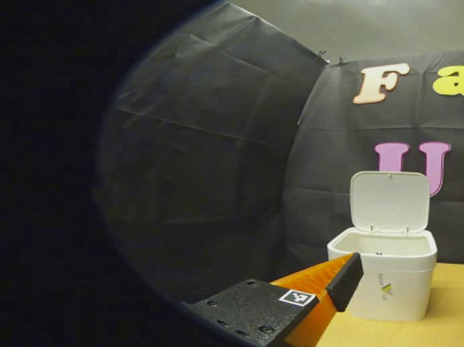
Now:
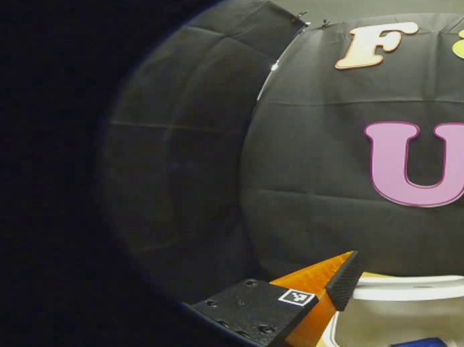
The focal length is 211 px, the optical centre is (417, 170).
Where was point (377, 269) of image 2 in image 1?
hidden
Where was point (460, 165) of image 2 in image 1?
[436, 171]
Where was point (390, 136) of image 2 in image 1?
[390, 151]
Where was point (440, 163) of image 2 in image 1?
[424, 169]
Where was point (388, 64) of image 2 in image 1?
[388, 100]
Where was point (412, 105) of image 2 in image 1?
[405, 131]
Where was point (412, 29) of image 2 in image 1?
[405, 70]
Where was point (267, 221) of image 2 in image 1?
[299, 213]
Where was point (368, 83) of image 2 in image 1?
[376, 114]
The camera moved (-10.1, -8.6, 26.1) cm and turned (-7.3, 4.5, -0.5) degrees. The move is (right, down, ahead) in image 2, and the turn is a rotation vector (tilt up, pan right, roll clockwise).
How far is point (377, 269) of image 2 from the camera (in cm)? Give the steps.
In image 1: hidden, so can't triangulate
Depth ≈ 59.2 cm
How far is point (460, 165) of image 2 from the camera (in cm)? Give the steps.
In image 1: (436, 171)
Lens distortion: small
Without the rotation = (436, 171) rotated by (7.3, -4.5, 0.5) degrees = (420, 144)
Disparity in x = 420 − 460 = -40 px
Pixels from centre = 420 − 417 = 3 px
Depth = (focal length × move right − pixels from centre × move ahead) ÷ disparity = (211 × (-10.1) − 3 × 26.1) ÷ (-40) = (-2131.1 − 78.3) ÷ (-40) = -2209.4 ÷ (-40) = 55.2 cm
